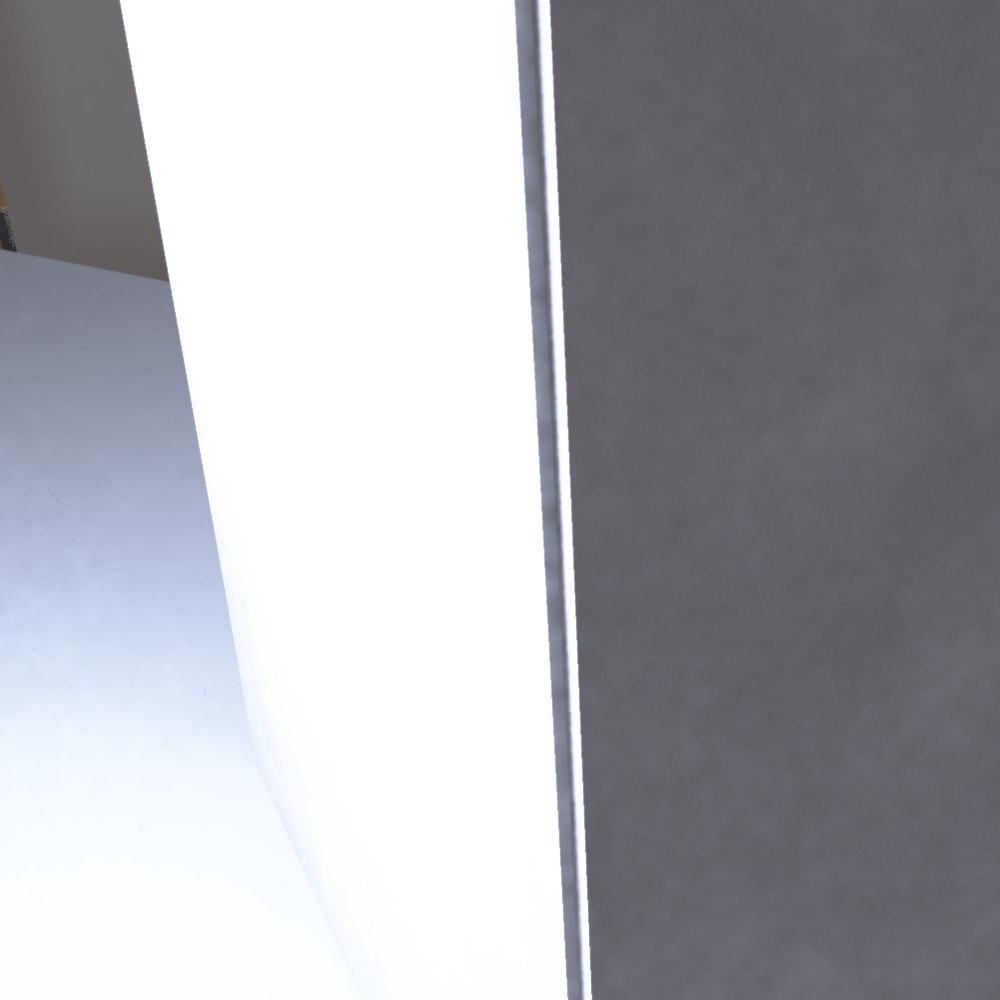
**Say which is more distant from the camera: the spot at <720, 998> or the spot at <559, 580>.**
spot at <720, 998>

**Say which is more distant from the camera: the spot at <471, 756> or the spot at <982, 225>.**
spot at <471, 756>

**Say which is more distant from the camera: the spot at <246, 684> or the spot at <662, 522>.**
spot at <246, 684>

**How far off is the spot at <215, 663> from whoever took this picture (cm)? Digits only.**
99.1

